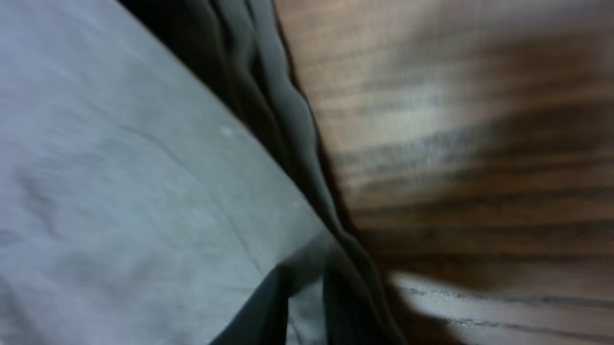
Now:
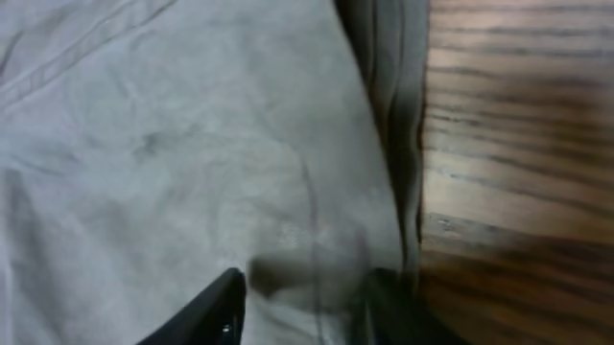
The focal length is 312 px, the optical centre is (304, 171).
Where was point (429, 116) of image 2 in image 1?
[296, 69]
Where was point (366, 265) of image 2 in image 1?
moved
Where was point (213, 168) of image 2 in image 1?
[140, 183]
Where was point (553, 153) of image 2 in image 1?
[398, 63]
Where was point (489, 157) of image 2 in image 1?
[354, 86]
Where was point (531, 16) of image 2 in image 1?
out of view
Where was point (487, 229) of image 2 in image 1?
[376, 149]
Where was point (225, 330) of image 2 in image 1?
on the gripper
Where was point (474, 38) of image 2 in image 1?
out of view
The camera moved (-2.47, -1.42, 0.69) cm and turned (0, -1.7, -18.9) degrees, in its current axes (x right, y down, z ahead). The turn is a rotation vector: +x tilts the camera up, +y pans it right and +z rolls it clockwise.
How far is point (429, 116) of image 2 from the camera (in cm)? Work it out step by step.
In image 1: (296, 69)
Lens distortion: small
With the camera's turn undone = (296, 69) rotated by (0, 1.7, 18.9) degrees = (339, 73)
Parallax in x = 339 − 429 = -90 px
Pixels from centre = 339 − 304 = 35 px
Depth = (focal length × move right − pixels from centre × move ahead) / parallax = (312 × (-2.47) − 35 × 0.69) / (-90) = (-770.64 − 24.15) / (-90) = -794.79 / (-90) = 8.8 cm
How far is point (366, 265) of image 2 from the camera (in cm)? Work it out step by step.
In image 1: it moved, so can't triangulate
Estimated depth ≈ 9.2 cm
